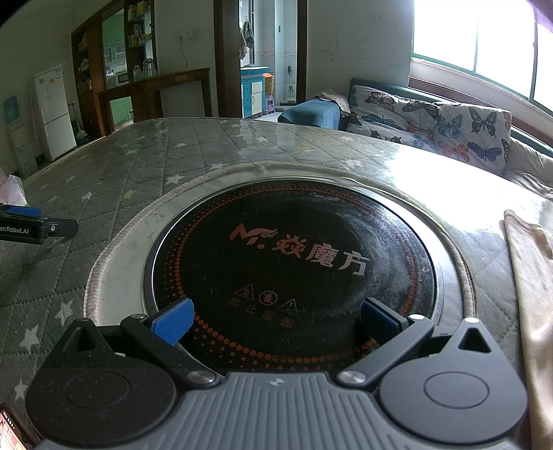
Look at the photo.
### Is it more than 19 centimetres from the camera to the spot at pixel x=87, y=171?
Yes.

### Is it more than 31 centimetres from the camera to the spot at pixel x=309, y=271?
No.

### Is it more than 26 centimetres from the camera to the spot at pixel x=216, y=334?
No.

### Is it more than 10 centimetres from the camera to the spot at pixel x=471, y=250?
Yes.

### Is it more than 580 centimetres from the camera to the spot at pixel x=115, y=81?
No.

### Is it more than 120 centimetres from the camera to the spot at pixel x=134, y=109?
Yes.

